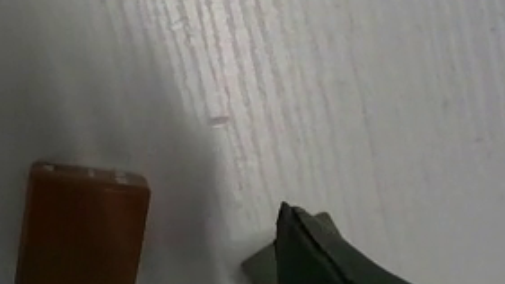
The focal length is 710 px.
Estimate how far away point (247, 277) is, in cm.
19.5
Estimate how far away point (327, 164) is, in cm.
19.1
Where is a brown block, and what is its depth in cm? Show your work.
Pixel: (83, 225)
Endpoints: (24, 223), (142, 238)
Size in the image = sqrt((142 - 24)^2 + (238 - 223)^2) = 119 px
True size ≈ 2.9 cm
Depth = focal length * true size / size in the image = 710 * 2.9 / 119 = 17.3 cm
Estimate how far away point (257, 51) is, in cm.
18.3
